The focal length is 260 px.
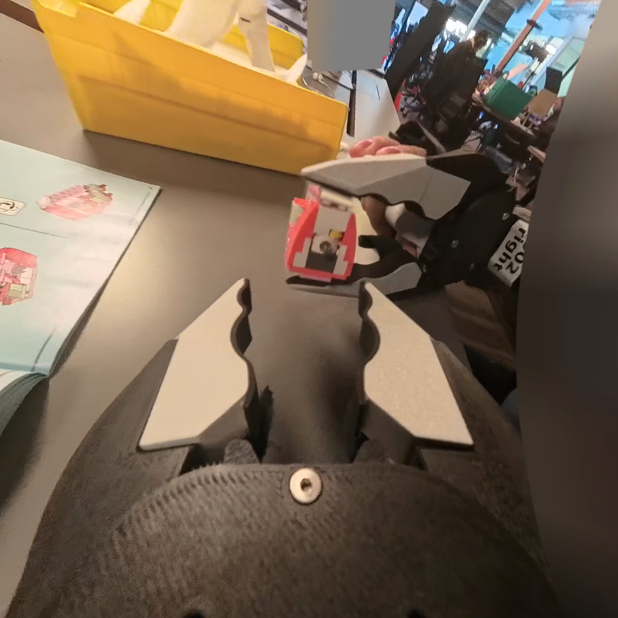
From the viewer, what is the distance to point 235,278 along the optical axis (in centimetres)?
22.7

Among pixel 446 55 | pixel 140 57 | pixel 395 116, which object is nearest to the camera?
pixel 140 57

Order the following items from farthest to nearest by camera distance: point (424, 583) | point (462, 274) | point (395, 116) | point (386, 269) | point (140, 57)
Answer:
1. point (395, 116)
2. point (140, 57)
3. point (462, 274)
4. point (386, 269)
5. point (424, 583)

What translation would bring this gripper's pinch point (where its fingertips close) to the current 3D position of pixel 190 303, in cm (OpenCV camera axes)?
(-9.1, 1.1, 4.5)

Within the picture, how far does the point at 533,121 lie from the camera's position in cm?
337.9

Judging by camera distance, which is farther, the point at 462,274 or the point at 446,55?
the point at 446,55

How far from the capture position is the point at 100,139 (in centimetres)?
27.0

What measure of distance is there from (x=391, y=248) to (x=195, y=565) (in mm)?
199

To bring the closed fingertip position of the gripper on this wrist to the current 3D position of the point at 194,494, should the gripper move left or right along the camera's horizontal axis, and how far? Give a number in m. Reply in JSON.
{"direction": "left", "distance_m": 0.022}

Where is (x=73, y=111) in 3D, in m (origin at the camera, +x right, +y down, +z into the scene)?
(-0.255, -0.214, 0.281)

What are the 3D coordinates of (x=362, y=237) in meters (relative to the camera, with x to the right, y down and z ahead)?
(0.043, -0.058, 0.211)

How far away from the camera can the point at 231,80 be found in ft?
0.850

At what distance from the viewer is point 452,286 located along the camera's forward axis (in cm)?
172.3

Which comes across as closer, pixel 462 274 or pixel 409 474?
pixel 409 474

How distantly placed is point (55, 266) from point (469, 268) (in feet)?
0.979

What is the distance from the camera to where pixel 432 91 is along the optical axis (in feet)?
11.968

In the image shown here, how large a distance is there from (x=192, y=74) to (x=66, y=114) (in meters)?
0.148

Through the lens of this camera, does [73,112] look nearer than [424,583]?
No

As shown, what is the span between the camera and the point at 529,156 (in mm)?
3356

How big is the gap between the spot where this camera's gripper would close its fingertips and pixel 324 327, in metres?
0.087

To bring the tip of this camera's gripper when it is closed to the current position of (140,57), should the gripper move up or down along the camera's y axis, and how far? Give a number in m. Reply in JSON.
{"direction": "up", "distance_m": 0.207}

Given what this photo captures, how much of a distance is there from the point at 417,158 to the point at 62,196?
0.875ft

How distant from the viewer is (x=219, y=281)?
0.219m

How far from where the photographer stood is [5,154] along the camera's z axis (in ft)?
0.701

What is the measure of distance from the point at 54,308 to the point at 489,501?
0.220 meters

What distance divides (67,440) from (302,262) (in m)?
0.146

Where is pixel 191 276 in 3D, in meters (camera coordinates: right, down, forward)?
(-0.096, -0.027, 0.212)
